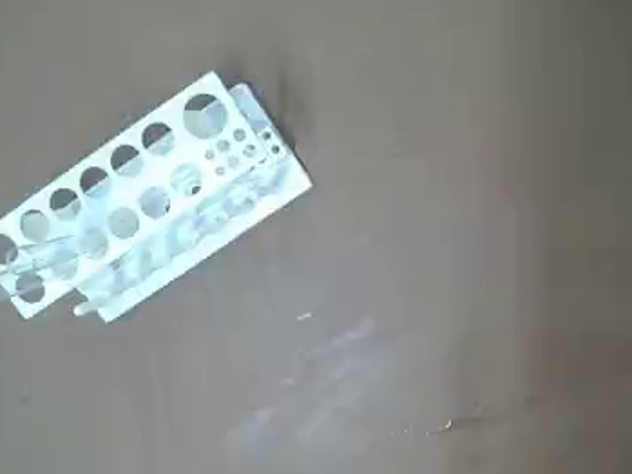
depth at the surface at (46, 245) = 0.533 m
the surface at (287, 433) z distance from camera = 0.629 m
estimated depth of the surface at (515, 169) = 0.568 m
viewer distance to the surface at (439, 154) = 0.576 m
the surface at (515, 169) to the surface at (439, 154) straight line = 0.064 m
